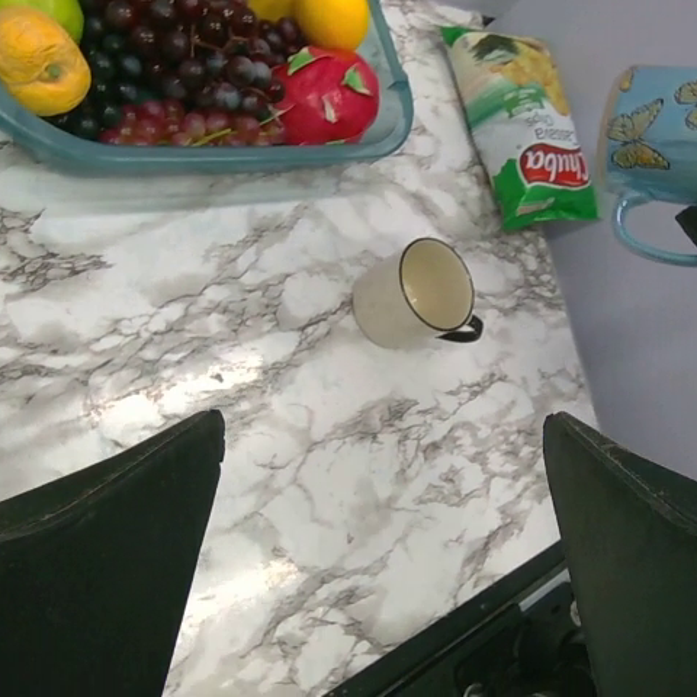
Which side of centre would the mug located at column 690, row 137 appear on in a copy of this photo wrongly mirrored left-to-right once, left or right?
left
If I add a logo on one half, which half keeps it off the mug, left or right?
left
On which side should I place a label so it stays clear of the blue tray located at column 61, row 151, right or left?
right
